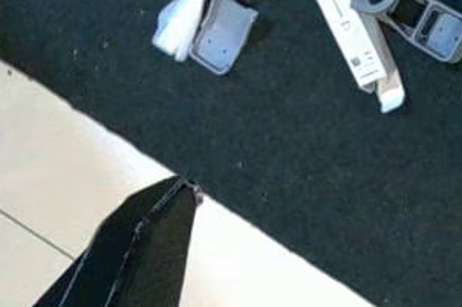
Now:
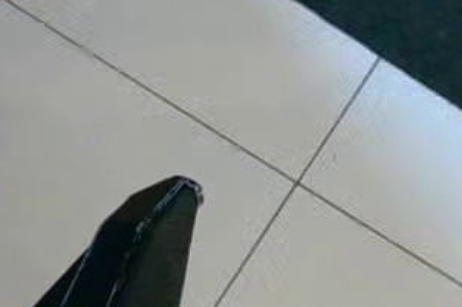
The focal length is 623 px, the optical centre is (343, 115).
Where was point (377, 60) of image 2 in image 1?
hidden
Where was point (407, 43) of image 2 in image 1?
[211, 172]
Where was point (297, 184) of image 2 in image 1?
hidden
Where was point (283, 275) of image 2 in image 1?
out of view
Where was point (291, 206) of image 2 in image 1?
out of view
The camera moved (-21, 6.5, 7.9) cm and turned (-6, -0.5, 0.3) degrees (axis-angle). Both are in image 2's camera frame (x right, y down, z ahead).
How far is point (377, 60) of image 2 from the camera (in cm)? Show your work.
Match in image 1: hidden, so can't triangulate
Depth: about 64.4 cm
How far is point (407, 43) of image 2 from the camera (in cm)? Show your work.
Match in image 1: (211, 172)
Lens distortion: small
With the camera's turn undone = (211, 172) rotated by (6, 0.5, -0.3) degrees = (217, 107)
Disparity in x = 217 - 407 = -190 px
Pixels from centre = 217 - 343 = -126 px
Depth = (focal length * move right - pixels from centre * move ahead) / disparity = (623 * (-21) - (-126) * 7.9) / (-190) = (-13083 - (-995.4)) / (-190) = -12087.6 / (-190) = 63.6 cm
